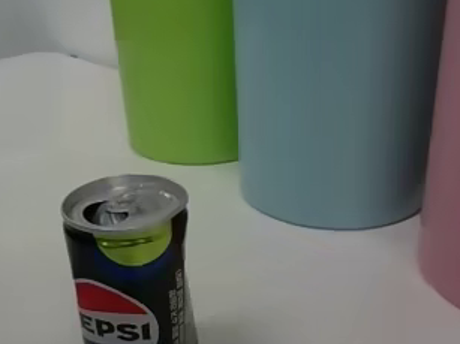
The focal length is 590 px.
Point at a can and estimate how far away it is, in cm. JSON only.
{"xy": [125, 250], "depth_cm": 22.7}
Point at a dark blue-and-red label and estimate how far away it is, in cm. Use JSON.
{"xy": [113, 329], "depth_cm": 24.7}
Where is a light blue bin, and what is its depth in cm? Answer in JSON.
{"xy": [340, 14], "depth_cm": 34.6}
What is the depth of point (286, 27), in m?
0.364
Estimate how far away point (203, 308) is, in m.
0.348
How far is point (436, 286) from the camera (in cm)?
35.2
